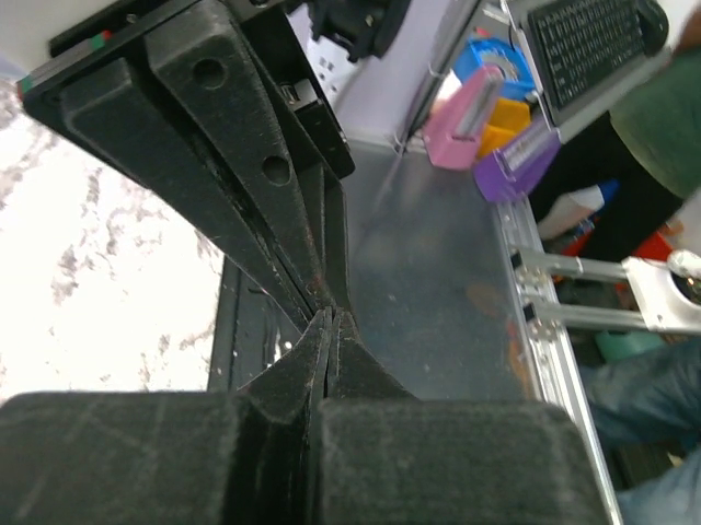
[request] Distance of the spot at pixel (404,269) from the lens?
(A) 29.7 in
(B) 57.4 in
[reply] A
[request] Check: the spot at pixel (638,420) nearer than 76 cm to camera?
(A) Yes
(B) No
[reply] B
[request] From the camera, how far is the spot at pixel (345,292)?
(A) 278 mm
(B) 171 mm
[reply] B
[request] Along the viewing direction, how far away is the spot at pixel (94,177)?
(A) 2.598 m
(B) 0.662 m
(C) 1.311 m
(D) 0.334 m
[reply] B
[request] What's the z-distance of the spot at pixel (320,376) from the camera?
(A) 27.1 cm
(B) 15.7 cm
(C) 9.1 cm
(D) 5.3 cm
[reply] C
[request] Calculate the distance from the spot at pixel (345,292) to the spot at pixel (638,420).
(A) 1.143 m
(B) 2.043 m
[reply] A
